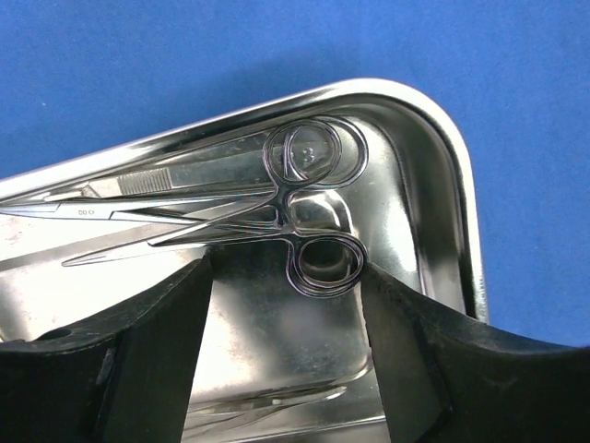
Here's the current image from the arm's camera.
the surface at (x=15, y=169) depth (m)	0.15
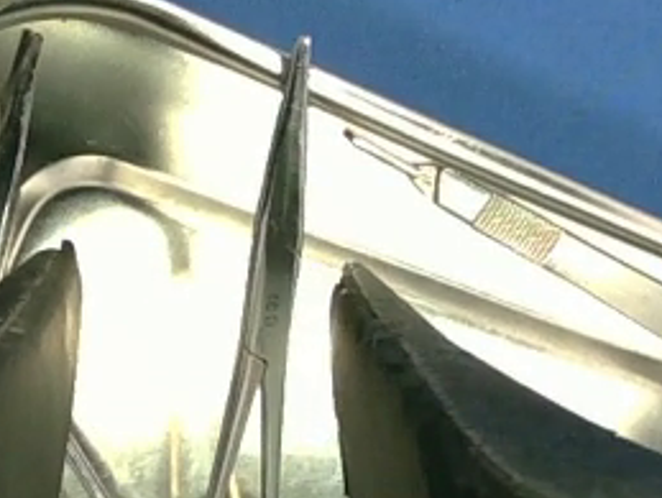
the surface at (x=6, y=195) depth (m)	0.17
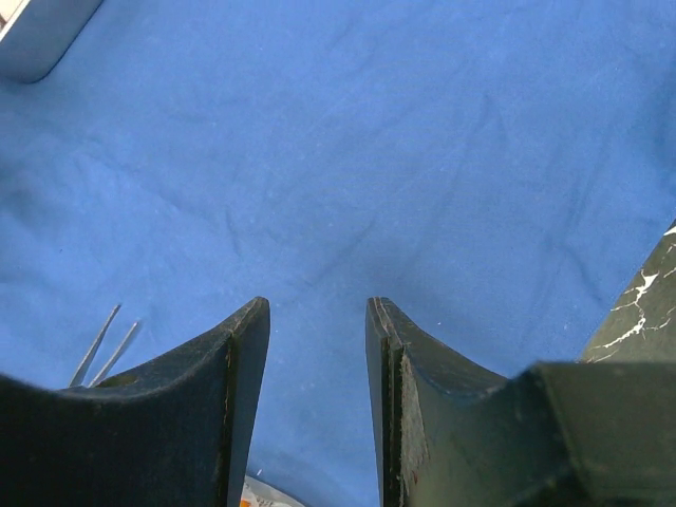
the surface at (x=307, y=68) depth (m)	0.27
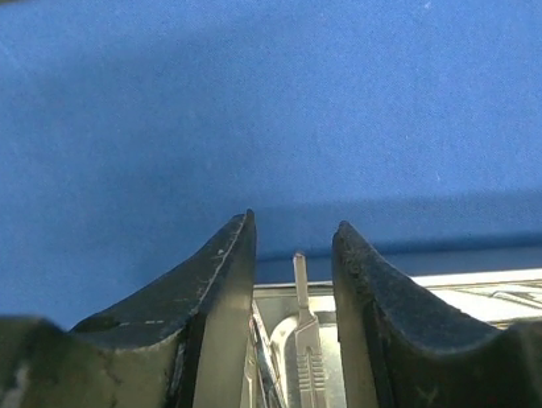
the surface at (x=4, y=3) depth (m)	0.20
